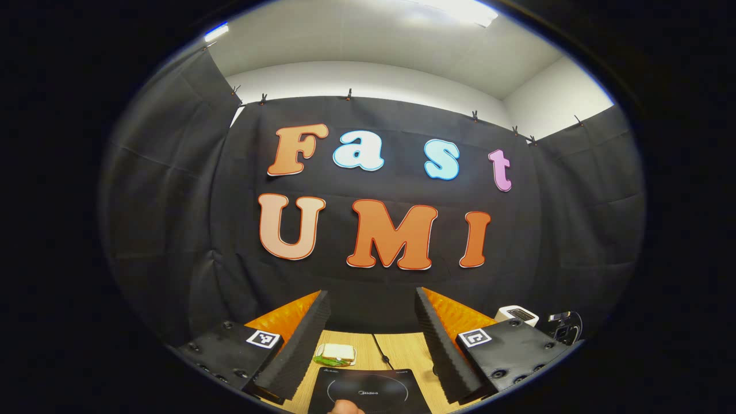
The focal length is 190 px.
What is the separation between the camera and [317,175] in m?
0.753

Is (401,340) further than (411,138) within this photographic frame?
No

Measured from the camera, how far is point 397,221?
715 mm

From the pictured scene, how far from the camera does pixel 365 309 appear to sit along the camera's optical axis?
0.679 m

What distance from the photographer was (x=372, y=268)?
0.695 m

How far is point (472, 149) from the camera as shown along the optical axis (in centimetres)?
80.9

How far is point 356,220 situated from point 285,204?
31.0 centimetres

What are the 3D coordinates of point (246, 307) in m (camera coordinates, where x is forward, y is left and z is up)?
(0.629, 0.582, -0.539)

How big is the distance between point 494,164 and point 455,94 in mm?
1907

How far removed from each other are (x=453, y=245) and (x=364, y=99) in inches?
39.08

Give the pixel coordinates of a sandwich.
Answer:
[334,353]

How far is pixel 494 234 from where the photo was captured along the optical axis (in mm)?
723

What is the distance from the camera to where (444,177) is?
761 millimetres

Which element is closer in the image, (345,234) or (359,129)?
(345,234)

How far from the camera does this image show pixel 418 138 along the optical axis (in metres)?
0.812

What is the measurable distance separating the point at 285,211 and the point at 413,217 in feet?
1.732

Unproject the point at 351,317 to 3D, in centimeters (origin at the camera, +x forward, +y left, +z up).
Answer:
(67.0, 6.9, -52.9)

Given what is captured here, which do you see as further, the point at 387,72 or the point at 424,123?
the point at 387,72
